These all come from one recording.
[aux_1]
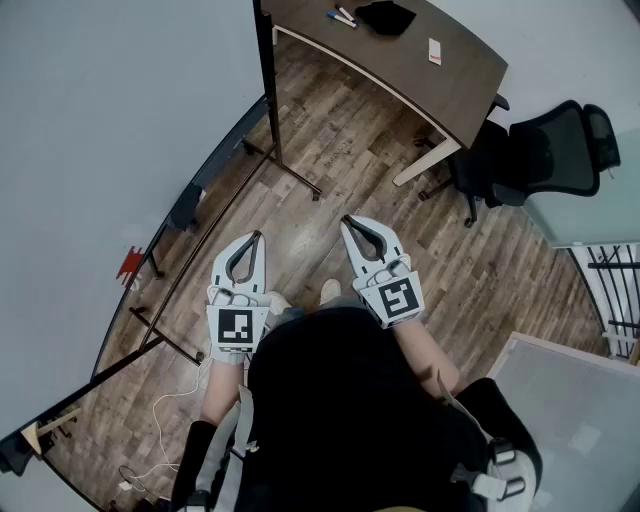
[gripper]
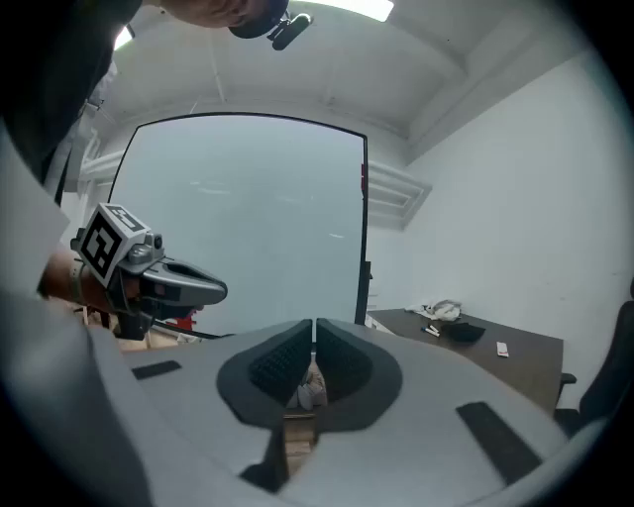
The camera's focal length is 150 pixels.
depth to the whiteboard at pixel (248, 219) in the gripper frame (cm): 47.6
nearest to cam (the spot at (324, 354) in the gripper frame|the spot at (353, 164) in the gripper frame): spot at (324, 354) in the gripper frame
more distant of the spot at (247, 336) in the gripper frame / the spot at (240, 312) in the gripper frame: spot at (240, 312) in the gripper frame
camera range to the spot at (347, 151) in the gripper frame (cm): 55.3
